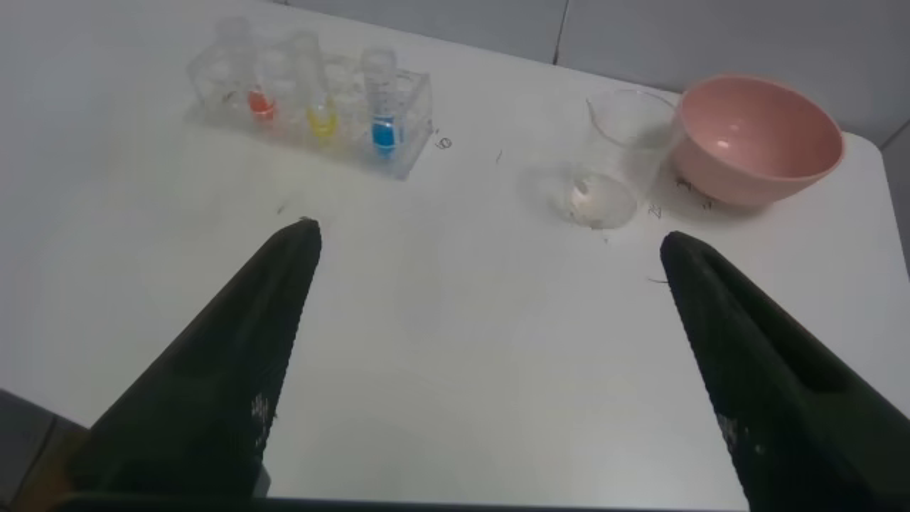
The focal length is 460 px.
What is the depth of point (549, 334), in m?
0.389
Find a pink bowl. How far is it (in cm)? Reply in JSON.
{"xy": [759, 147], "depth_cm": 48.5}
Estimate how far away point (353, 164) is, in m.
0.490
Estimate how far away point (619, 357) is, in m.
0.379
